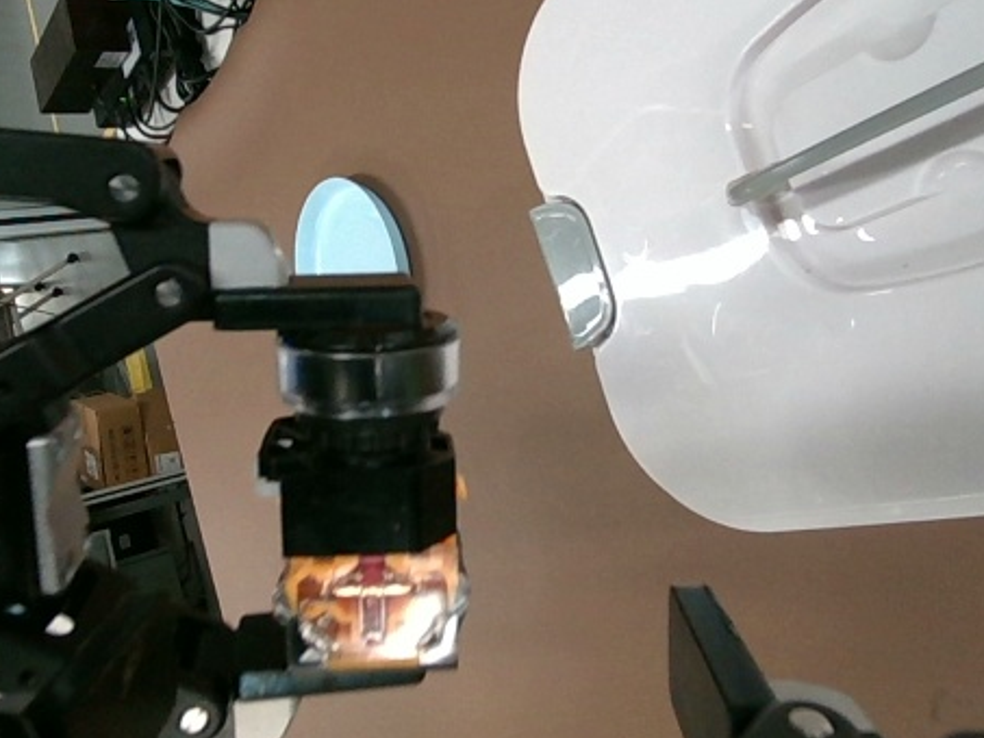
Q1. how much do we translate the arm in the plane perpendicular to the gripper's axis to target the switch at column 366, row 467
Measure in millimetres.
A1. 14 mm left, then 17 mm up

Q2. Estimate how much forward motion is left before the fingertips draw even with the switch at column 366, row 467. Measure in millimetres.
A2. 33 mm

